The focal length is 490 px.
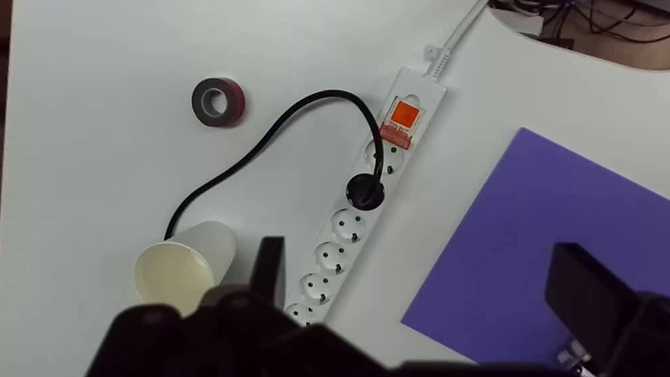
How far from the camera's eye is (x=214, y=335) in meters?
0.110

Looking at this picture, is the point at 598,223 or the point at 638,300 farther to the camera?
the point at 598,223

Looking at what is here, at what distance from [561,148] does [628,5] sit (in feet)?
3.443

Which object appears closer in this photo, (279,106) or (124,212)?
(279,106)

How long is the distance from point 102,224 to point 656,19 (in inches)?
55.18

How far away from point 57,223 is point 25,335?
0.189 metres

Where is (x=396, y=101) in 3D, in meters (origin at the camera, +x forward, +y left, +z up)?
(0.479, -0.060, 0.084)

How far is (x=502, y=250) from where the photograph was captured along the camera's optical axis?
1.763 ft

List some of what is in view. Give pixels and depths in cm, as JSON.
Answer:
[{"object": "mat", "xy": [513, 226], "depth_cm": 52.9}]

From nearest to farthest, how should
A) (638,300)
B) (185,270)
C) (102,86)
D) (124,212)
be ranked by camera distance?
(638,300) < (185,270) < (102,86) < (124,212)

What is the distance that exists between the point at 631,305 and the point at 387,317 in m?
0.475

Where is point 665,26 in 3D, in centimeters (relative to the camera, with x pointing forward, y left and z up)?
(129.8, -85.4, 41.9)

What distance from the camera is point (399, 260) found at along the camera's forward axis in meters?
0.561

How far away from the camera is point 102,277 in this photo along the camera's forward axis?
0.627m

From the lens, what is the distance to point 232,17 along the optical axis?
1.688ft

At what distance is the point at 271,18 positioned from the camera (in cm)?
50.9

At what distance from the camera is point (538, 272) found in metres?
0.538

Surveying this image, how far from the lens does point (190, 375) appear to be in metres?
0.111
